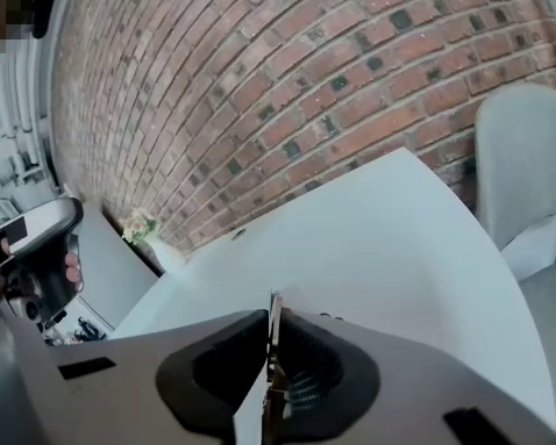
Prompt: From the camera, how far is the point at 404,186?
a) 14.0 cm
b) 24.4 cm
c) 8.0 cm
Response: b) 24.4 cm

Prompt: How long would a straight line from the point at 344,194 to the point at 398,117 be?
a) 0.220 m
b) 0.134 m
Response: a) 0.220 m

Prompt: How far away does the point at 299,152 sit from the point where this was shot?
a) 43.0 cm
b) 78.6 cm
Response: a) 43.0 cm

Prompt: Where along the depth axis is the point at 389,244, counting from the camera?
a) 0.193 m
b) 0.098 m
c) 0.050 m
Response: a) 0.193 m

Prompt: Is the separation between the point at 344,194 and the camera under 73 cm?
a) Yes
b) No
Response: a) Yes

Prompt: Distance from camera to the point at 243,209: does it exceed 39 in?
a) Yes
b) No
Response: b) No

